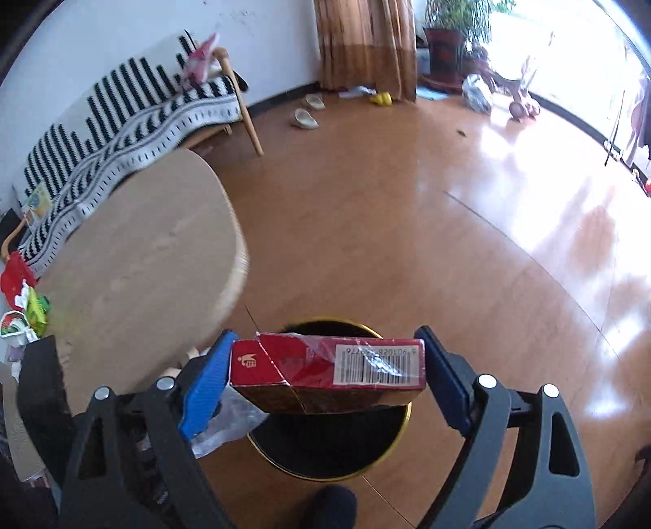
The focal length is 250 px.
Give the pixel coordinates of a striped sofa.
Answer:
[134, 118]

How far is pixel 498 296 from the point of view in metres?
0.59

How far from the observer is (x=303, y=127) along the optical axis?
1.33 m

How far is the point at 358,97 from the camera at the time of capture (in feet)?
5.17

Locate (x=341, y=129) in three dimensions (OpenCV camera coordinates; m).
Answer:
(0.082, -0.780, 1.262)

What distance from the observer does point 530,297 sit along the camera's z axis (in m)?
0.56

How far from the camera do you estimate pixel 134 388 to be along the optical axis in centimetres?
15.9

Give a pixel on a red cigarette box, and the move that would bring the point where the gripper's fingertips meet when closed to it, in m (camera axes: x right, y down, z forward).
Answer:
[325,366], offset (-0.001, 0.000, -0.043)

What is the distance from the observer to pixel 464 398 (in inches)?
2.41

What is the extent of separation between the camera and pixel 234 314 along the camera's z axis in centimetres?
70.0

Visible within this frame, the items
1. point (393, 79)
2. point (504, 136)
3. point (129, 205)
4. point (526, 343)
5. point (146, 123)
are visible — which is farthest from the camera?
point (393, 79)

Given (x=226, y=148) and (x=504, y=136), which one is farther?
(x=226, y=148)

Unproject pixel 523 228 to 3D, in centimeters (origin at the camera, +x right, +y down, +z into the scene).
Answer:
(72.7, -14.3, 70.0)

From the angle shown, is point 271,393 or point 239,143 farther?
point 239,143

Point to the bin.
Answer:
(332, 441)

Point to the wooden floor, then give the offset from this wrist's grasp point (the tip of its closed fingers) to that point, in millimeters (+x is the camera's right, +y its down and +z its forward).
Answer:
[406,203], offset (286, -263, 716)

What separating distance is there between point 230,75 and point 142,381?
1251mm

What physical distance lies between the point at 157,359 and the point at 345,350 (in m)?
0.18

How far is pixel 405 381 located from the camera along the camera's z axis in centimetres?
8.1

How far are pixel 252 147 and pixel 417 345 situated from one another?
1.51m

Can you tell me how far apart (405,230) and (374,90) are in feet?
5.02
